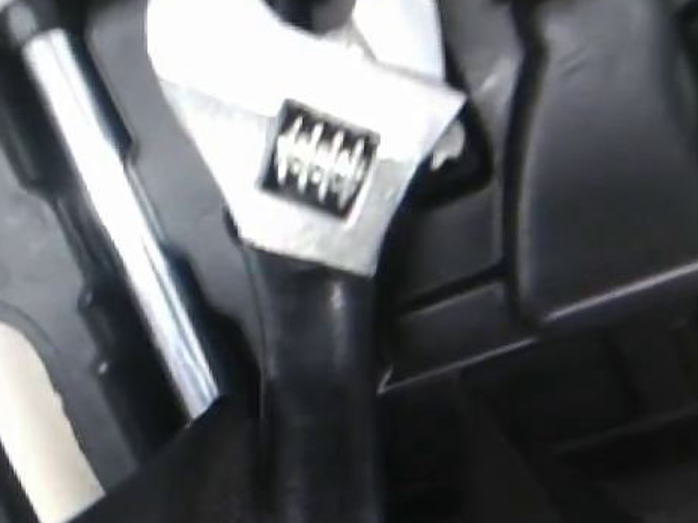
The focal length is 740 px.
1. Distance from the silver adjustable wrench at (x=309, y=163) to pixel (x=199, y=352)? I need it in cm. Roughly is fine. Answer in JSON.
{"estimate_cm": 5}
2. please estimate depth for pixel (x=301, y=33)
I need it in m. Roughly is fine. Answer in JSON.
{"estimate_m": 0.11}
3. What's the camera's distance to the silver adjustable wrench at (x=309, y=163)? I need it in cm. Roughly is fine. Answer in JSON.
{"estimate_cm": 11}
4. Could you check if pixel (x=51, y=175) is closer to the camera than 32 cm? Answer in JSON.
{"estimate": true}
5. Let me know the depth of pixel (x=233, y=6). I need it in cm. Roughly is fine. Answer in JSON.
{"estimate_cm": 11}
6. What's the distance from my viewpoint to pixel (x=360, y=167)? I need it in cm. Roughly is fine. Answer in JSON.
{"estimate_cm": 11}
